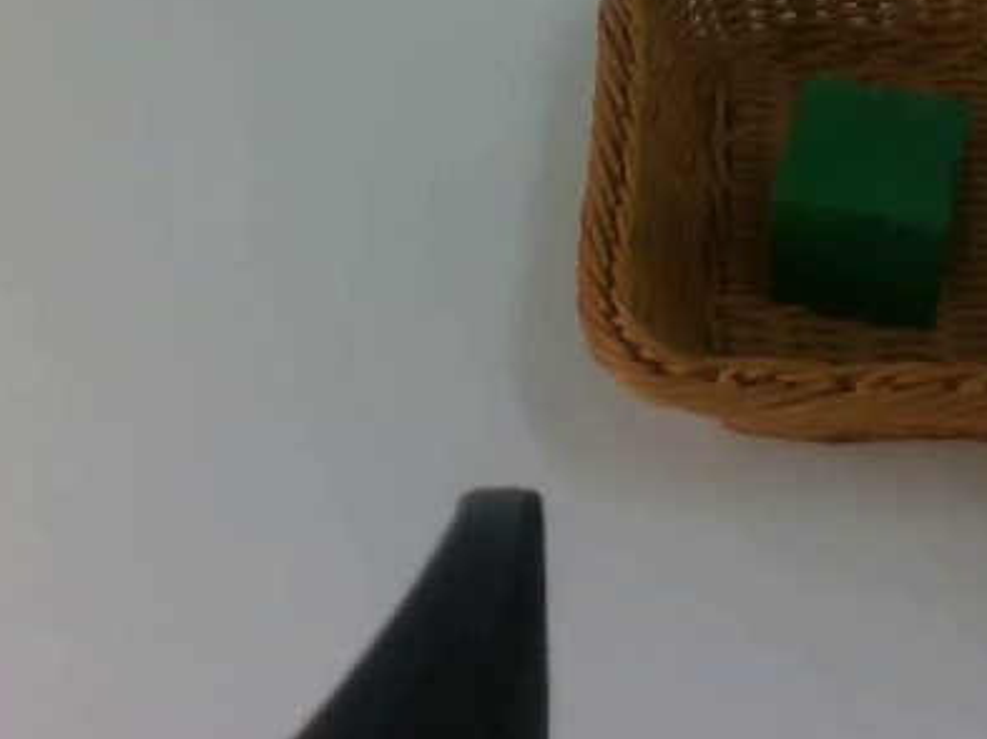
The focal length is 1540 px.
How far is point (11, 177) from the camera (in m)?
0.539
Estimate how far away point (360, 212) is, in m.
0.512
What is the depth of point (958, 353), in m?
0.445
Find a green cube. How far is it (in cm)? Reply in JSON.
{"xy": [862, 202], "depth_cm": 41.8}
